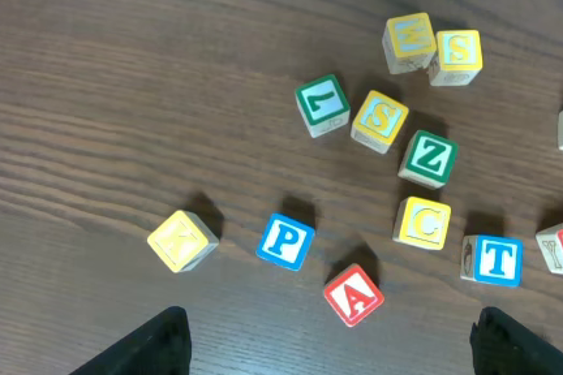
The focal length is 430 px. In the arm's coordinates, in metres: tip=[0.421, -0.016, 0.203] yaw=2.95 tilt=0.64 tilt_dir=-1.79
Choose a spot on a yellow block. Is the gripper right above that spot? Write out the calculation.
Yellow block: pixel (409, 33)
Spot straight below the gripper: (319, 284)
Gap right in the picture ≈ 0.062 m
Gap up in the picture ≈ 0.175 m
Picture right, in the arm's axes = (cos(yaw), sin(yaw)) = (cos(2.95), sin(2.95)) = (-0.982, 0.190)
Picture up, in the arm's axes = (-sin(yaw), cos(yaw)) = (-0.190, -0.982)
Move = gap right * picture right + gap up * picture up = 0.062 * (-0.982, 0.190) + 0.175 * (-0.190, -0.982) = (-0.094, -0.160) m
Target = tip + move = (0.421, -0.016) + (-0.094, -0.160) = (0.327, -0.176) m
Length of the move = sqrt((-0.094)^2 + (-0.160)^2) = 0.186 m
Lined up (within 0.02 m)? 0.186 >= 0.02, so no
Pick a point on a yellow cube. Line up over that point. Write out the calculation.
Yellow cube: pixel (424, 215)
Spot straight below the gripper: (319, 284)
Gap right in the picture ≈ 0.069 m
Gap up in the picture ≈ 0.046 m
Picture right, in the arm's axes = (cos(yaw), sin(yaw)) = (cos(2.95), sin(2.95)) = (-0.982, 0.190)
Picture up, in the arm's axes = (-sin(yaw), cos(yaw)) = (-0.190, -0.982)
Move = gap right * picture right + gap up * picture up = 0.069 * (-0.982, 0.190) + 0.046 * (-0.190, -0.982) = (-0.076, -0.032) m
Target = tip + move = (0.421, -0.016) + (-0.076, -0.032) = (0.345, -0.048) m
Length of the move = sqrt((-0.076)^2 + (-0.032)^2) = 0.082 m
Lined up already (within 0.02 m)? 0.082 >= 0.02, so no
